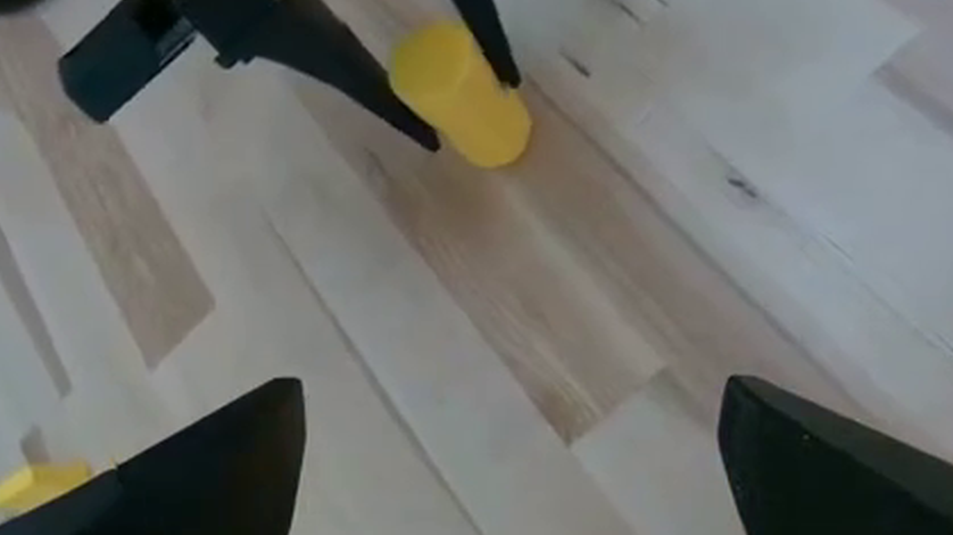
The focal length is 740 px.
Judging by the image, how wide do you think the yellow cylinder near column 444, row 83 is? I need it in centimeters. Reply in plain English.
It measures about 2.6 cm.

Report the depth value at the yellow cylinder near column 444, row 83. I need it in centimeters. Reply in plain English.
Roughly 23.3 cm.

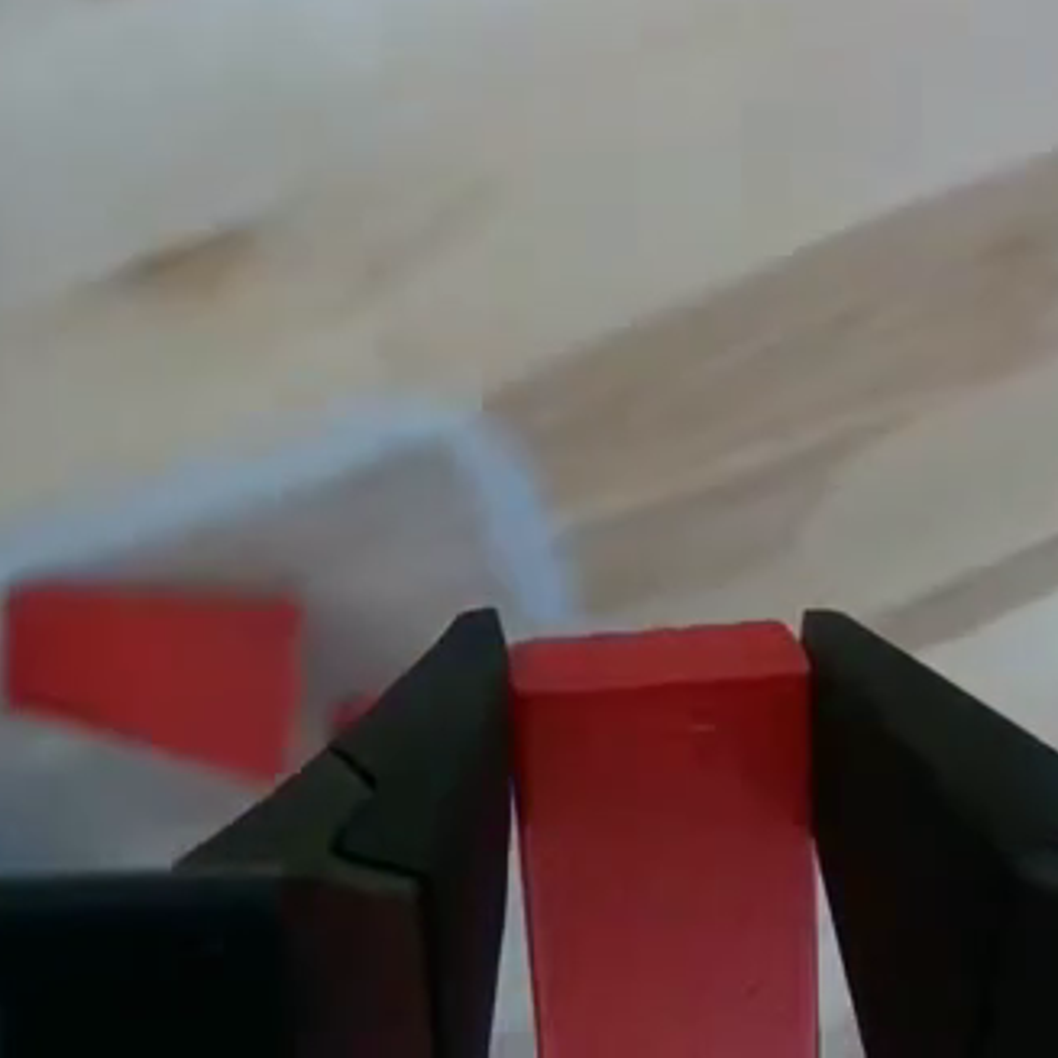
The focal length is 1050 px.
Judging by the image, how wide do you think the red block near column 163, row 668 is? I need it in centimeters. Reply in plain English.
It measures about 3.3 cm.

Report the depth value at the red block near column 163, row 668. I need it in centimeters. Reply in plain English.
Roughly 22.3 cm.

